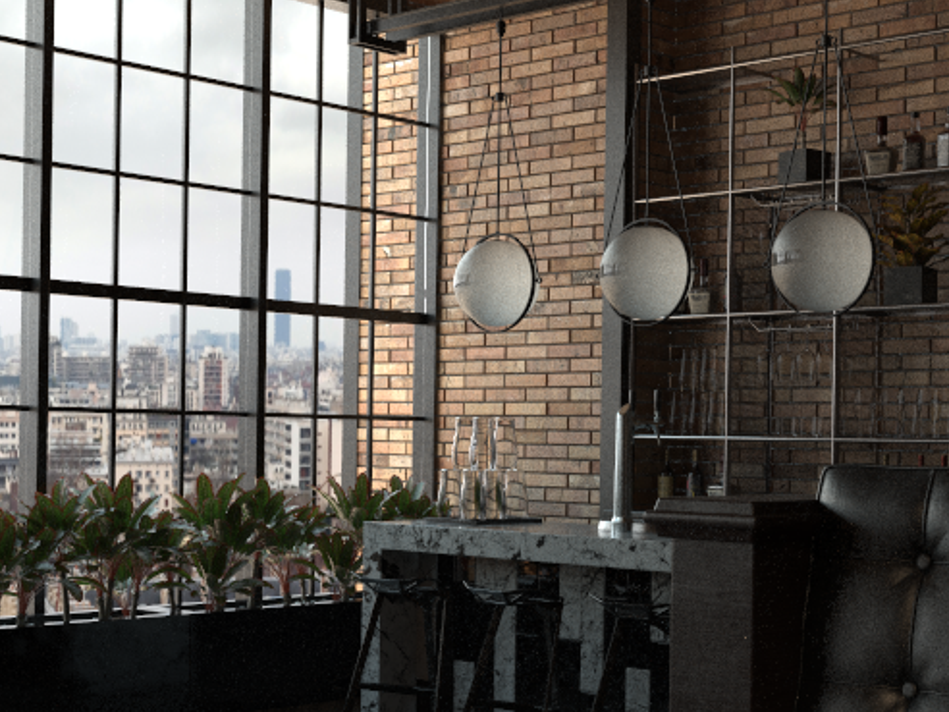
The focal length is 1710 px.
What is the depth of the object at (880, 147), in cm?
755.9
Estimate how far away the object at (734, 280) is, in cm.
810.2
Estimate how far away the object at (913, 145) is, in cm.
744.8
